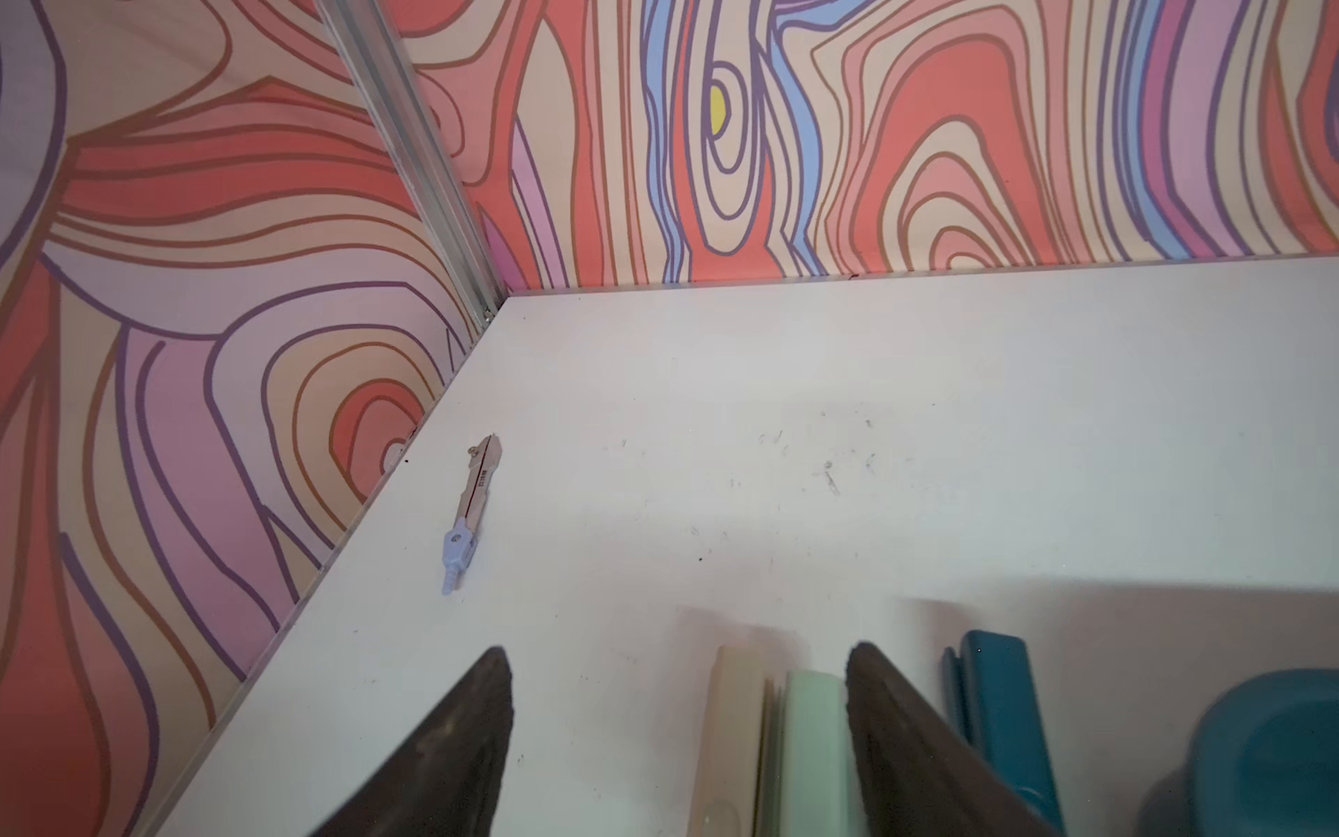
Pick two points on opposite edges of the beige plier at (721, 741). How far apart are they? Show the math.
Actual span ~ 2.1 cm
Edge pixels: (701, 738), (760, 747)
Span in pixels = sqrt((760 - 701)**2 + (747 - 738)**2) = 60 px
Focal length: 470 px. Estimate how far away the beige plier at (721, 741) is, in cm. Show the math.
Depth = focal length * actual span / span in pixels = 470 * 2.1 / 60 = 16.4 cm
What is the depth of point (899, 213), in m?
0.41
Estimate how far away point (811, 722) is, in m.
0.17
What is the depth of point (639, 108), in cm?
39.8
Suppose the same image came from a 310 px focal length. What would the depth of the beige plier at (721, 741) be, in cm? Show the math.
Depth = focal length * actual span / span in pixels = 310 * 2.1 / 60 = 10.8 cm
